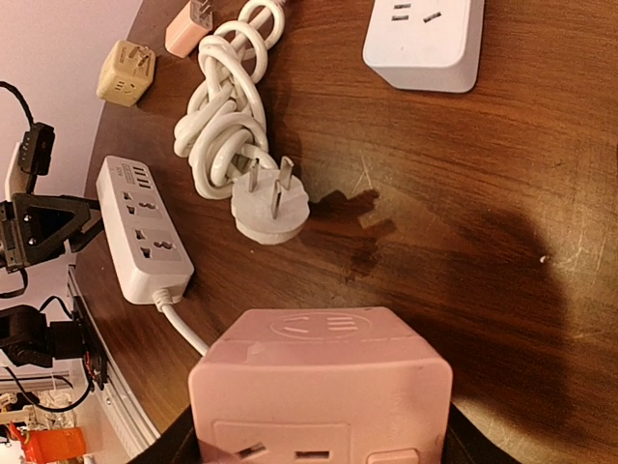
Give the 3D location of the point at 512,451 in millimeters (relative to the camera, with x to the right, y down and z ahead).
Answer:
(80, 89, 94)

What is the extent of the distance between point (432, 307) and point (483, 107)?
85 millimetres

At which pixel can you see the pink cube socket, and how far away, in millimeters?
(323, 388), 63 millimeters

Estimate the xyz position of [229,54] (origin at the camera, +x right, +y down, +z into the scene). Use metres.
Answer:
(-0.050, -0.105, 0.173)

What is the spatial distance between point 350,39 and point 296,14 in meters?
0.058

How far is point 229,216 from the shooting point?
0.209 m

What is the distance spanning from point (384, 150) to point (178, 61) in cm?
27.1

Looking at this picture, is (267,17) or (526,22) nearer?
(526,22)

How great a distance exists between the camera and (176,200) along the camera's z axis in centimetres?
25.7

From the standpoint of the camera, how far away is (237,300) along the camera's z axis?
19.8 cm

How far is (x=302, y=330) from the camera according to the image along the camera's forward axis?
9.4 centimetres

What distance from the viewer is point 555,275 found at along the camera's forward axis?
0.313 ft

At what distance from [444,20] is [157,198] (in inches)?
10.08

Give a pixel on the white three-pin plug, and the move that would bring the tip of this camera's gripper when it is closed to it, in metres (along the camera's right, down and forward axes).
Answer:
[270, 205], offset (-0.019, -0.065, 0.043)

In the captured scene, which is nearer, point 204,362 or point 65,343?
point 204,362

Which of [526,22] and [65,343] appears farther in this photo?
[65,343]

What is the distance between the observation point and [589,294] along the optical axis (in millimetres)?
86

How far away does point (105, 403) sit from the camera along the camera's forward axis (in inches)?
15.01

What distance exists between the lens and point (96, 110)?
1.637ft
